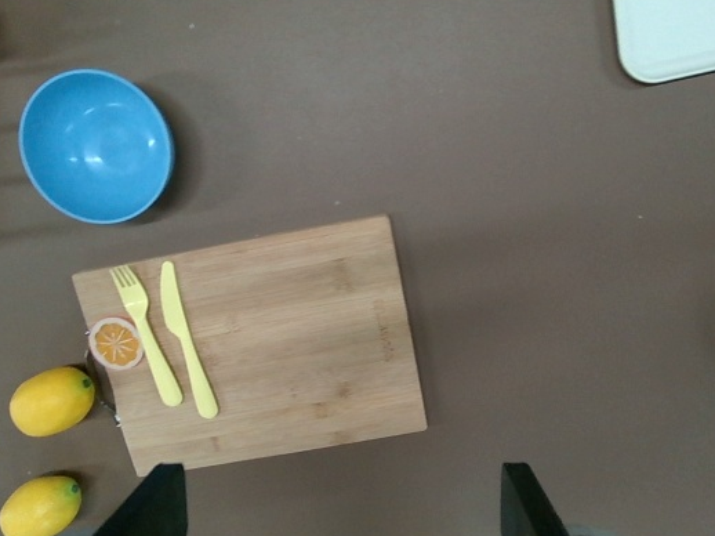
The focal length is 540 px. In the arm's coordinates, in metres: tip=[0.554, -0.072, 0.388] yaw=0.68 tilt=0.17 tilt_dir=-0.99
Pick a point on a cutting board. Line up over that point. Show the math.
Cutting board: pixel (298, 315)
Going straight down, the gripper lands at: (373, 237)
Gap right in the image ≈ -0.079 m
Gap up in the image ≈ -0.079 m
Image right, in the arm's axes = (cos(yaw), sin(yaw)) = (cos(0.68), sin(0.68)) = (0.778, 0.629)
Image up, in the arm's axes = (-sin(yaw), cos(yaw)) = (-0.629, 0.778)
Move = gap right × image right + gap up × image up = -0.079 × (0.778, 0.629) + (-0.079) × (-0.629, 0.778) = (-0.012, -0.111) m
New position = tip + move = (0.554, -0.072) + (-0.012, -0.111) = (0.542, -0.183) m
Length of the move = √((-0.012)² + (-0.111)²) = 0.112 m
Lined up to begin with (within 0.02 m)? 0.112 ≥ 0.02, so no
